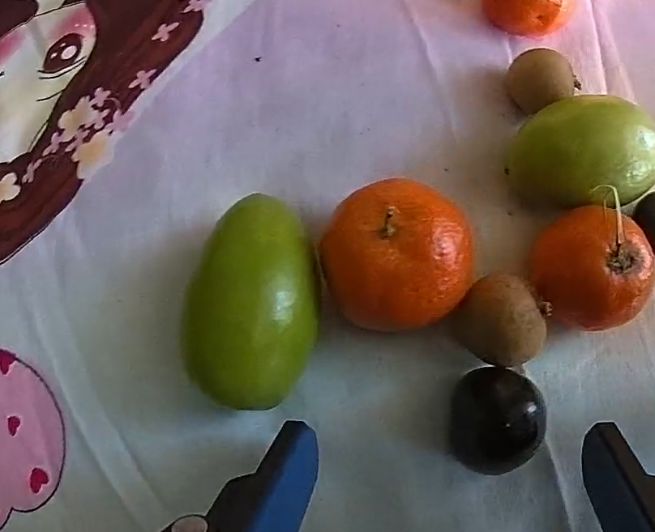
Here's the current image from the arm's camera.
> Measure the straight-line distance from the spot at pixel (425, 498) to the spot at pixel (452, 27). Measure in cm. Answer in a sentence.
That's roughly 16.4 centimetres.
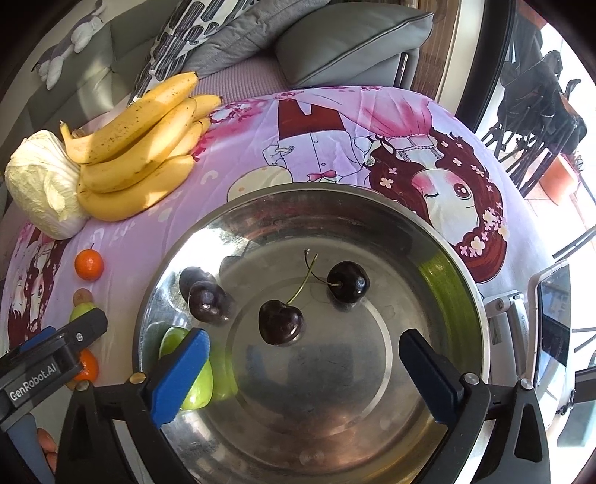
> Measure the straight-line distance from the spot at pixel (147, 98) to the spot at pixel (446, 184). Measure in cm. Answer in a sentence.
That's roughly 31.9 centimetres.
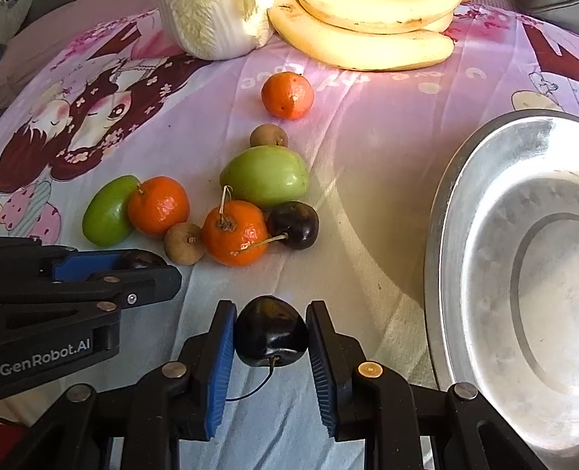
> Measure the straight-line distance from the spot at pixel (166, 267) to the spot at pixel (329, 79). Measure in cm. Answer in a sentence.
That's roughly 19.6 centimetres.
